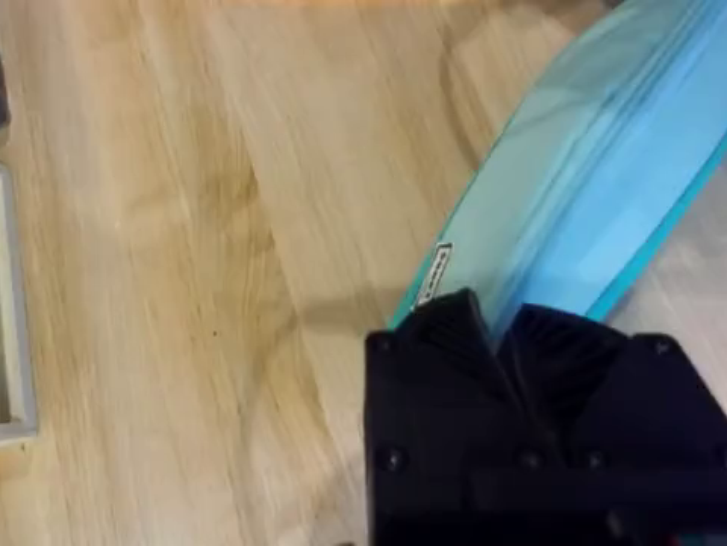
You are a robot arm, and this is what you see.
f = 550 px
Query: If I'm looking through this camera, how far away is the spot at [170, 342]? Reply in plain English.
Result: Somewhere near 32.6 cm.
Query: What is the distance between the camera and the spot at [247, 393]? Reply in plain English.
Result: Depth: 30.7 cm.
Query: Checking: how far is the spot at [689, 307] from my camera right now? Reply in plain English.
Result: It's about 26.7 cm away.
Query: Quick one: depth of the spot at [182, 304]? Reply in plain English.
Result: Roughly 32.9 cm.
